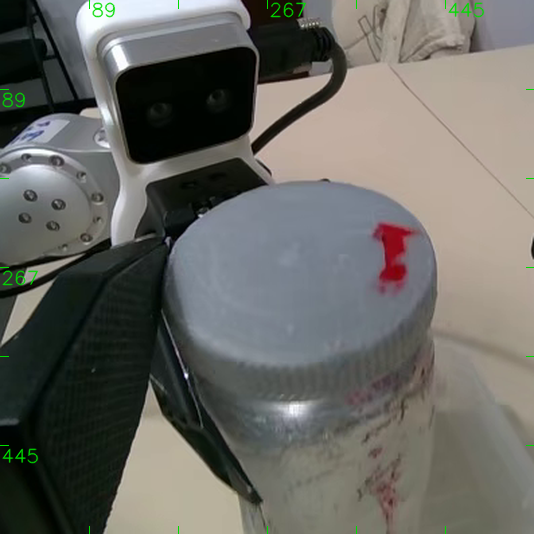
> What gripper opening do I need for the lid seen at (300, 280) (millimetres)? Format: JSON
{"estimate_mm": 48}
